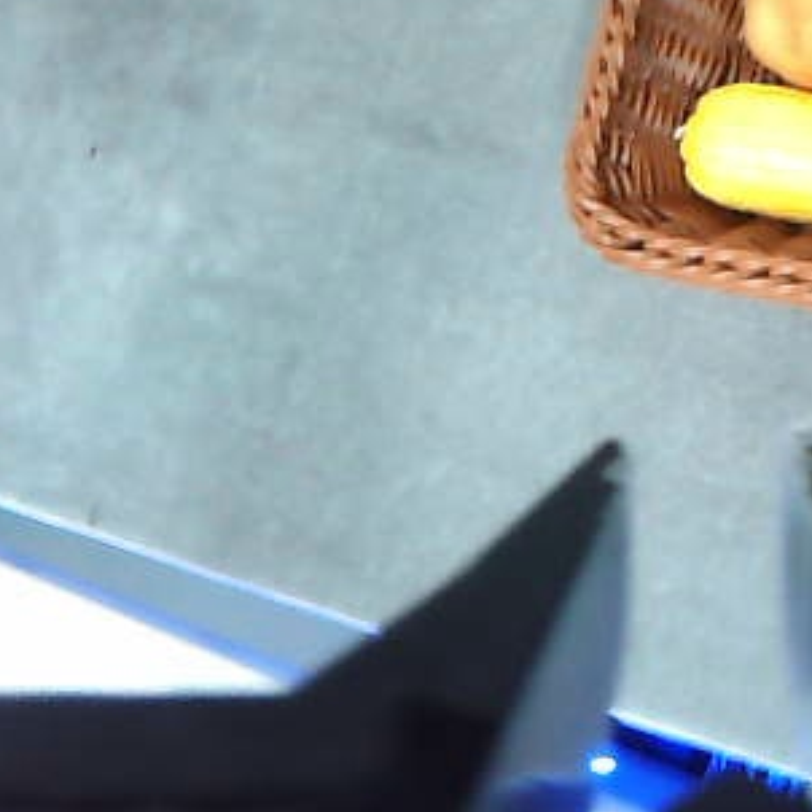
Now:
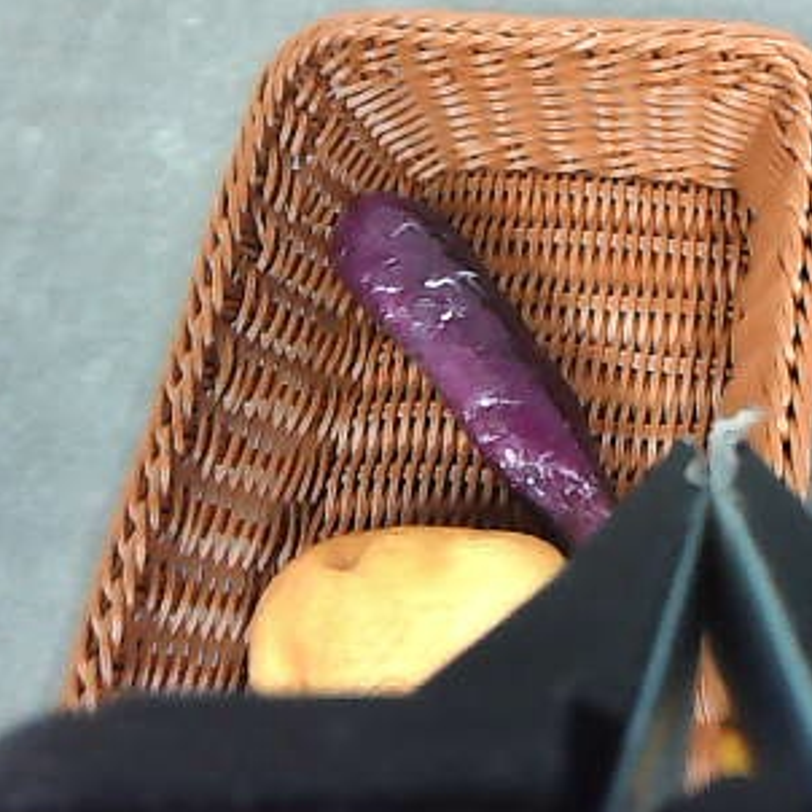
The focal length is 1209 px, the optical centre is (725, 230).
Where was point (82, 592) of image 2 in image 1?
[586, 12]
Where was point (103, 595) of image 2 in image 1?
out of view
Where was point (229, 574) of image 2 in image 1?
out of view
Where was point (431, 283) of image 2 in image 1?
out of view
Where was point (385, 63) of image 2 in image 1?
out of view
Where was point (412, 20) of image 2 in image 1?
out of view
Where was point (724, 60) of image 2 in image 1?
out of view
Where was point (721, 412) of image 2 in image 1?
out of view
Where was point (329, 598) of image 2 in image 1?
out of view
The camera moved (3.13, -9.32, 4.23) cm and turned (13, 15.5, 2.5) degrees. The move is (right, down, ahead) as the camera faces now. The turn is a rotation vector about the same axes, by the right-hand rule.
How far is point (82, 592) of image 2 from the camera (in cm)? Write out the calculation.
Match in image 1: (586, 12)
Lens distortion: small
With the camera's turn undone = (586, 12) rotated by (-13, -15.5, -2.5) degrees = (235, 299)
Disparity in y = 299 − 592 = -293 px
Pixels from centre = 299 − 230 = 69 px
Depth = (focal length × move down − pixels from centre × move ahead) ÷ disparity = (1209 × (-9.32) − 69 × 4.23) ÷ (-293) = (-11267.88 − 291.87) ÷ (-293) = -11559.75 ÷ (-293) = 39.5 cm
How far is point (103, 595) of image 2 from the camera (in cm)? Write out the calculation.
Match in image 1: out of view, so can't triangulate
Depth by eye ≈ 33.4 cm
